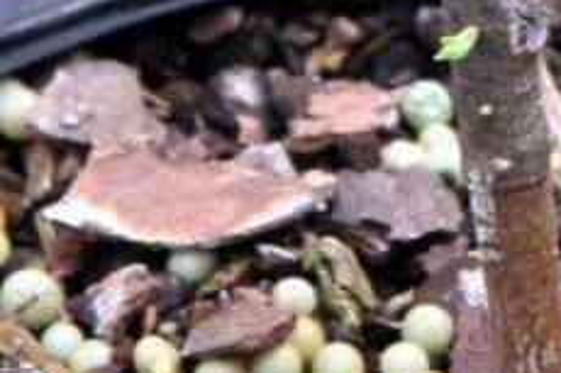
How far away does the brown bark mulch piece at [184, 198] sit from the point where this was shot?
Roughly 32.2cm.

